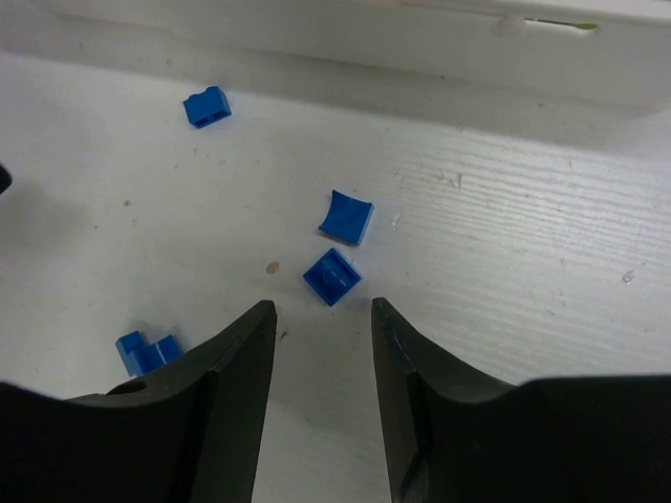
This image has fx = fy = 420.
Input: If a horizontal line sweeps up the photo from its bottom edge, which would it touch first, the small blue brick at pixel [208, 107] or the blue tile at pixel [346, 222]?
Output: the blue tile
Input: If the blue tile at pixel [346, 222] had been mistakenly moved to exactly where the small blue brick at pixel [208, 107] is, which way would it need to go back in the image, right or left?
Output: right
Input: When passing the blue tile at pixel [346, 222] over to the small blue brick at pixel [208, 107], does the object travel leftward in the photo?
Output: yes
